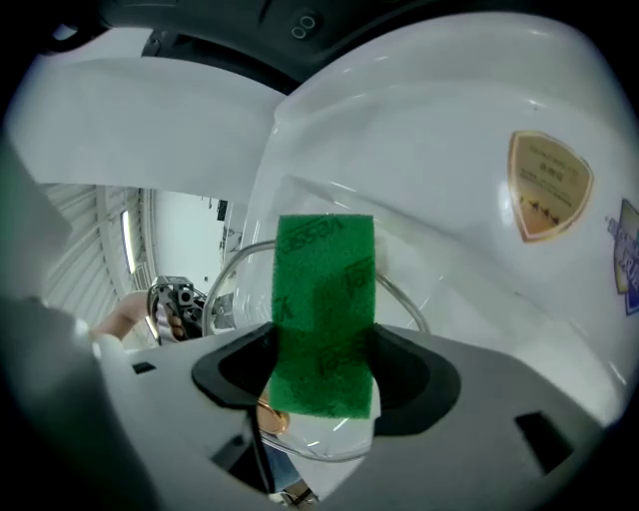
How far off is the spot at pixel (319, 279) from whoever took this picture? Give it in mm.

around 95 millimeters

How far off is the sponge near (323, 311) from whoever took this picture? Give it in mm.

around 93 millimeters

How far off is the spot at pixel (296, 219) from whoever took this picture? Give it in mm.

around 99 millimeters

